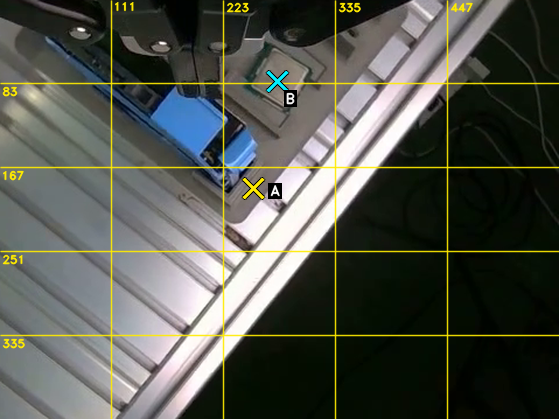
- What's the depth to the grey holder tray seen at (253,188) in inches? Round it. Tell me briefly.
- 13 inches or so.
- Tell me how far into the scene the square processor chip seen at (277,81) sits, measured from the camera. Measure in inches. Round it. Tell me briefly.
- Estimated at 13 inches.
